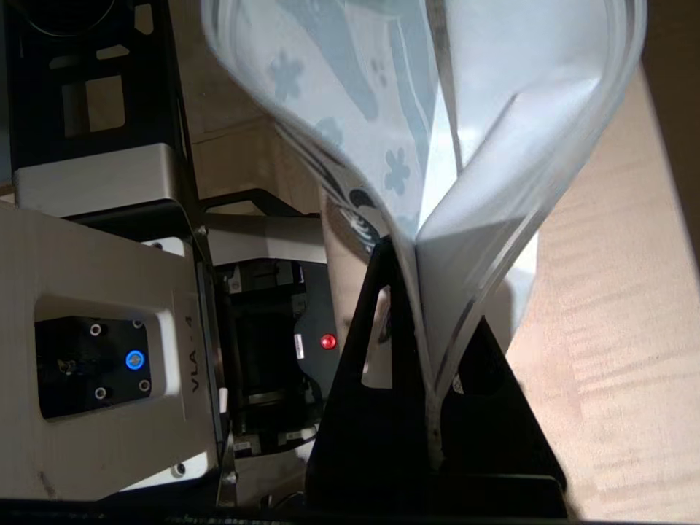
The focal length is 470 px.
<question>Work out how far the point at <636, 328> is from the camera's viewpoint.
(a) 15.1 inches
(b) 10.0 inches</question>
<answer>b</answer>
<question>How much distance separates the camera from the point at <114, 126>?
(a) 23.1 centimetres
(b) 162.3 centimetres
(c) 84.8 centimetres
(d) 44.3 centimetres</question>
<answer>d</answer>
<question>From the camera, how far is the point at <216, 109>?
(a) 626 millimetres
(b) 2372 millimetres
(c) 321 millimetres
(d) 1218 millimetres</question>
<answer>d</answer>
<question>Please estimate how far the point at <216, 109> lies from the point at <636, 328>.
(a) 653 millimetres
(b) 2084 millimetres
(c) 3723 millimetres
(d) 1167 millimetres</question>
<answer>d</answer>
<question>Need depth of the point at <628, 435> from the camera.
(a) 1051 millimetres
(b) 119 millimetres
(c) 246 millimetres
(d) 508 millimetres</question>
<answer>c</answer>
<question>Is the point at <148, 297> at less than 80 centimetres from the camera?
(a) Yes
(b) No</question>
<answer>a</answer>
